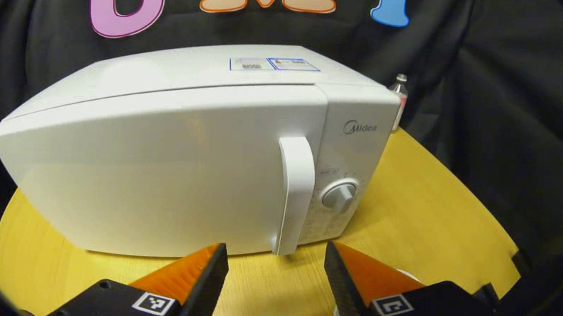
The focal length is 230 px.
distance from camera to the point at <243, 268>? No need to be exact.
10 in
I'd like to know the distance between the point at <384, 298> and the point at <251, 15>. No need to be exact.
24 in
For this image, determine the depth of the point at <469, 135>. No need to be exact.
27 in
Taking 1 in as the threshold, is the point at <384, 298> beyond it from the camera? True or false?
true
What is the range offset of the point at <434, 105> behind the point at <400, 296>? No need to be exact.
25 in
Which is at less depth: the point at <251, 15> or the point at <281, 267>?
the point at <281, 267>
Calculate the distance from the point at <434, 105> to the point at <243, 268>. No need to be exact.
34 in
